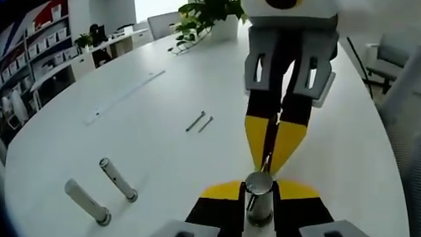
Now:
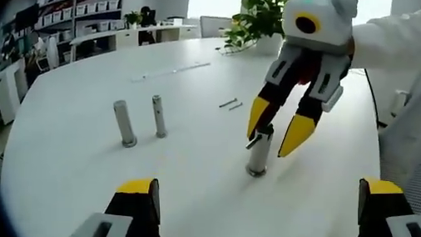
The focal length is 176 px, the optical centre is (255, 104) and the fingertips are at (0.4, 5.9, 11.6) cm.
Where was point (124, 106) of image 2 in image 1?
[75, 185]
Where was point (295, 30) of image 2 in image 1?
[266, 7]
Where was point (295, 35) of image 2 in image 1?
[267, 14]
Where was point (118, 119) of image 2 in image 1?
[77, 202]
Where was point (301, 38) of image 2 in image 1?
[276, 17]
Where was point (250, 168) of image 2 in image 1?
[252, 218]
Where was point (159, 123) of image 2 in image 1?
[122, 187]
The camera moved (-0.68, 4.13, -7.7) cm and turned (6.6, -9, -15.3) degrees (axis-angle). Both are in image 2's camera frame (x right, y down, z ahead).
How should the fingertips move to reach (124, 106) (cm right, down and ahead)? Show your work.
In image 1: (75, 185)
Lens distortion: too large to triangulate
Estimated depth ≈ 18.2 cm
Right of the camera ≈ -17.1 cm
Down from the camera ≈ 0.3 cm
Offset = (right, down, depth) - fingertips = (-17.1, 0.3, 18.2) - (0.4, 5.9, 11.6) = (-17.5, -5.6, 6.6) cm
Would the fingertips close on that exact spot? no
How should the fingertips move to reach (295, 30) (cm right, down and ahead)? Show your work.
In image 1: (266, 7)
Lens distortion: too large to triangulate
Estimated depth ≈ 17.7 cm
Right of the camera ≈ 4.4 cm
Down from the camera ≈ -8.0 cm
Offset = (right, down, depth) - fingertips = (4.4, -8.0, 17.7) - (0.4, 5.9, 11.6) = (4.0, -13.9, 6.1) cm
Would the fingertips close on that exact spot? no
